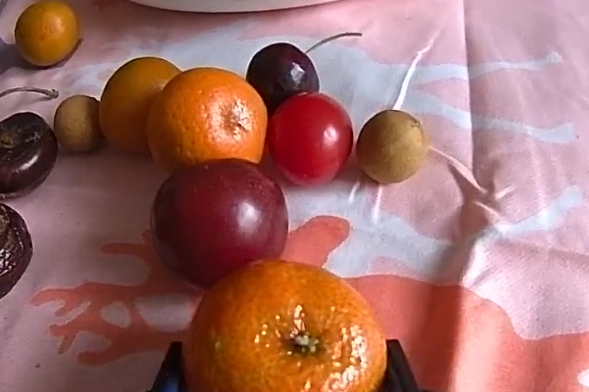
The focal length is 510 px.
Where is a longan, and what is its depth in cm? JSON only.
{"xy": [392, 147], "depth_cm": 15.9}
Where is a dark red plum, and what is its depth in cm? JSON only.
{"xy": [220, 221], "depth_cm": 13.2}
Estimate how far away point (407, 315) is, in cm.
14.3
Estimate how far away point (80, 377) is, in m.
0.14
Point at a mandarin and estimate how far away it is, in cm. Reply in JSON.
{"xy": [285, 361], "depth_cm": 9.7}
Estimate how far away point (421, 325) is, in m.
0.14
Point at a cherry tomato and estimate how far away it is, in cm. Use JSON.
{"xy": [310, 139], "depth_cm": 16.0}
